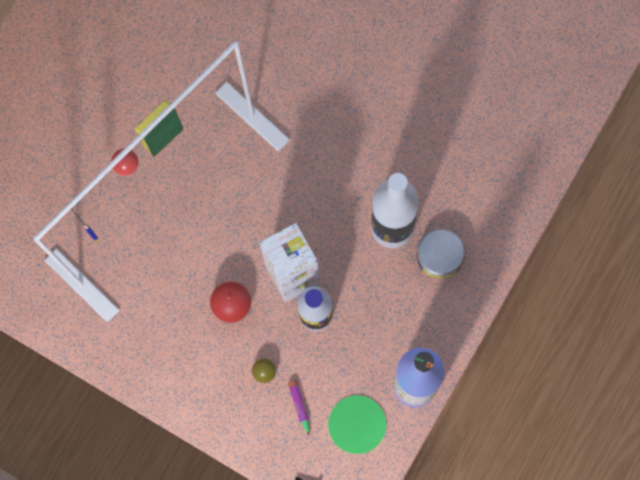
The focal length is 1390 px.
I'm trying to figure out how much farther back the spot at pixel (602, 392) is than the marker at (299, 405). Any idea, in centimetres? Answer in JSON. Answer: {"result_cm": 65}
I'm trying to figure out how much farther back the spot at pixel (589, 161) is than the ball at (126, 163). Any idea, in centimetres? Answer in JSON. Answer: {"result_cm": 102}
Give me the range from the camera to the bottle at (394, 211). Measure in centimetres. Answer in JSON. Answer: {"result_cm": 225}
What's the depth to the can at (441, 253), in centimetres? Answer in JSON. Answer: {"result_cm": 242}
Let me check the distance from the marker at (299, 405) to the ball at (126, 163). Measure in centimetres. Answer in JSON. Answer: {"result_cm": 54}
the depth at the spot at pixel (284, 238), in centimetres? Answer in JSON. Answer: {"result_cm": 226}
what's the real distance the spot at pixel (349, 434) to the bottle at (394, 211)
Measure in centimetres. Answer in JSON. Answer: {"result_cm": 41}
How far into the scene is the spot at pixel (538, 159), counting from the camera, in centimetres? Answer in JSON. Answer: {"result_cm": 249}
